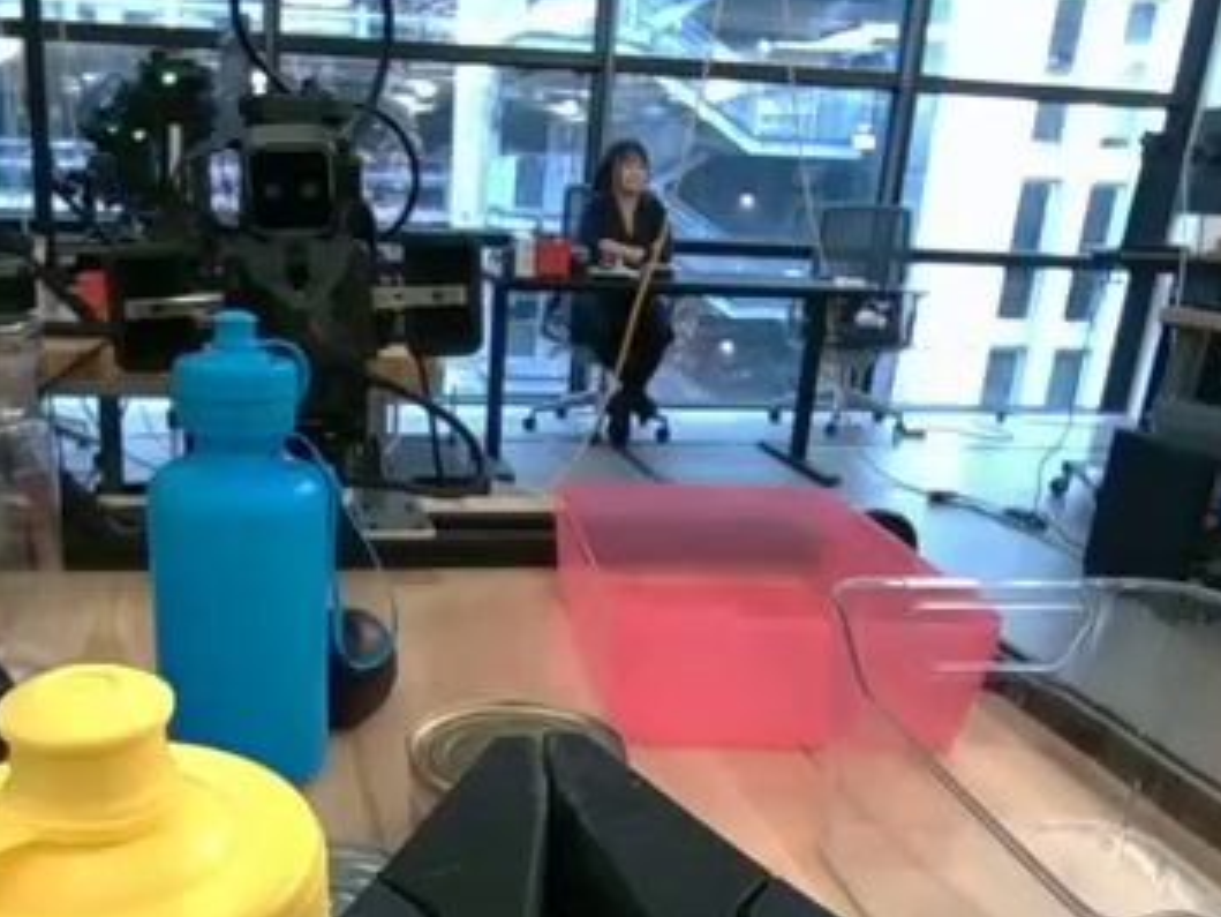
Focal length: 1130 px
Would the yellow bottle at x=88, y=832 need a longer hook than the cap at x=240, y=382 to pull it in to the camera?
no
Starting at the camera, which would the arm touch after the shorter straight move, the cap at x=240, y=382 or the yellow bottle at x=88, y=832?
the yellow bottle
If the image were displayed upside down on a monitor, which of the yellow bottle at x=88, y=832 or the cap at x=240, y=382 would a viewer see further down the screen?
the cap
